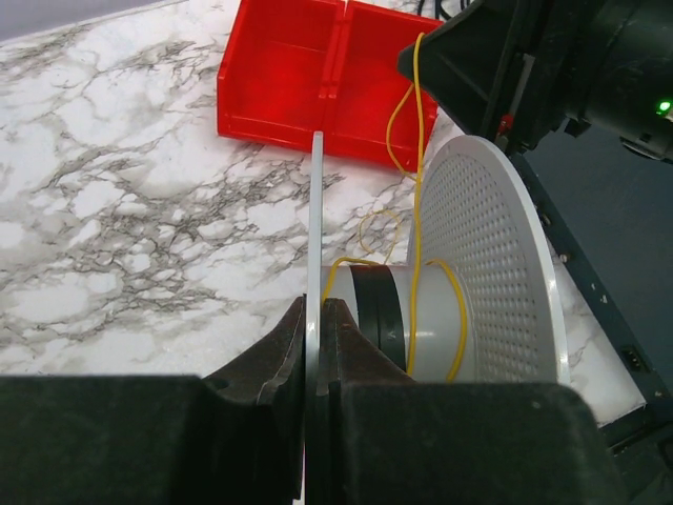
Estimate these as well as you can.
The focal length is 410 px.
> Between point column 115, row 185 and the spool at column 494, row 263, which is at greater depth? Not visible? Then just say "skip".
point column 115, row 185
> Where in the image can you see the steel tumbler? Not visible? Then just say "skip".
skip
